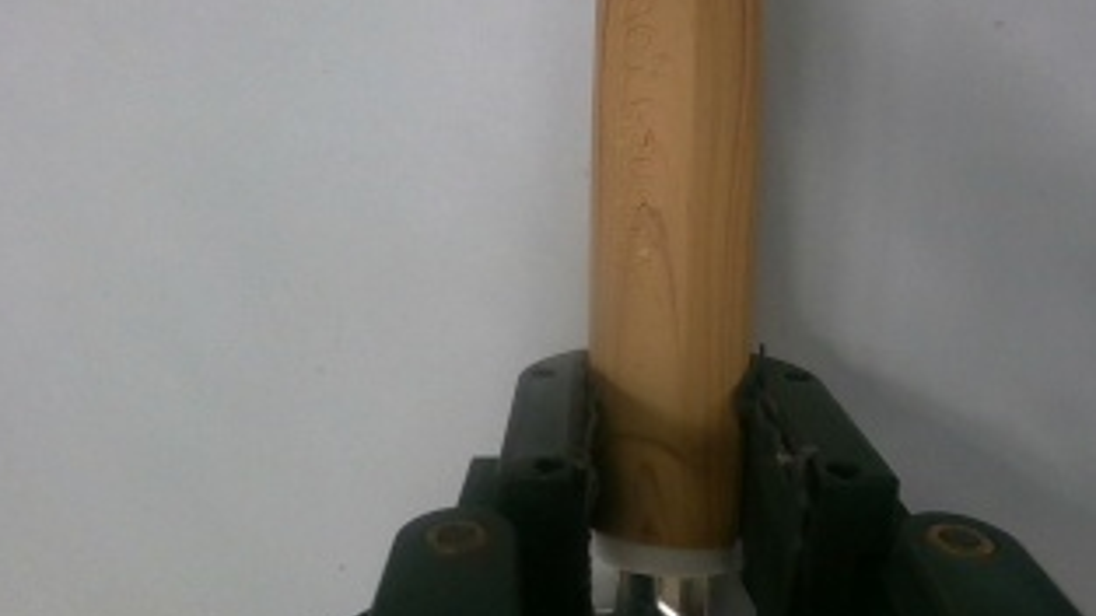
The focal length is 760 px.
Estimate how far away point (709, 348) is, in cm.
9.0
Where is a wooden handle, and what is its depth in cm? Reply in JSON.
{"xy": [677, 8], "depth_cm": 8.5}
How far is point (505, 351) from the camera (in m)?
0.13
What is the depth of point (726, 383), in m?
0.09
